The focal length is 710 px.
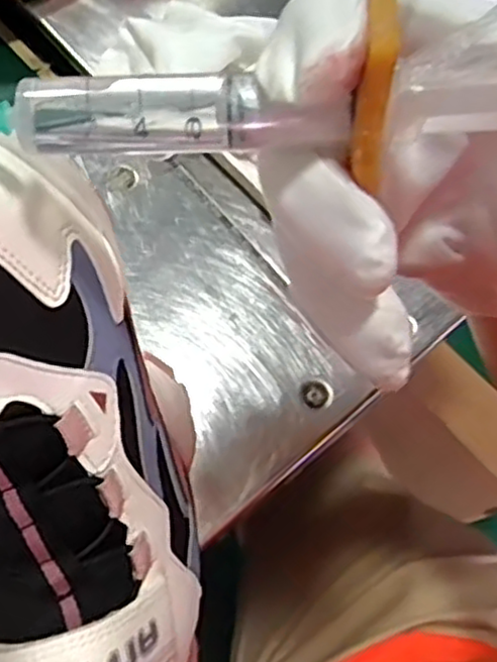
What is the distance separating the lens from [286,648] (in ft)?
1.81

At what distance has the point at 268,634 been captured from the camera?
1.889ft

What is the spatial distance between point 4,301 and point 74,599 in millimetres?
90

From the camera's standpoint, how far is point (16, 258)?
168 mm

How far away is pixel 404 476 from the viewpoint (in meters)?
1.03

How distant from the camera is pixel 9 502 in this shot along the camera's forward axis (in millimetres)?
198

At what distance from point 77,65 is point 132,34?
5.0 cm

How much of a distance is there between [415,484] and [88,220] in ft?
2.95

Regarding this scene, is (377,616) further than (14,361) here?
Yes

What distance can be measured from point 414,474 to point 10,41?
76.5 cm

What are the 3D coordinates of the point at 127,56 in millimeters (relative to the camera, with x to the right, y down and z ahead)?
(-85, -193, 468)

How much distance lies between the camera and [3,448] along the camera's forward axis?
0.19m

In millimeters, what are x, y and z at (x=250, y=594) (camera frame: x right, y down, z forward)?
(-3, 209, 610)

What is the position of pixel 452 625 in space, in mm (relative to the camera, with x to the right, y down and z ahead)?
(131, 191, 521)

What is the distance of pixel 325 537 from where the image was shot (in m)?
0.60

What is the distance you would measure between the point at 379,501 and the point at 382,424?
0.41 metres

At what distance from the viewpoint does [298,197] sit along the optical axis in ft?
0.48

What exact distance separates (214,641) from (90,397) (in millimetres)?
460

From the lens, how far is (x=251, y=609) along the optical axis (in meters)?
0.60
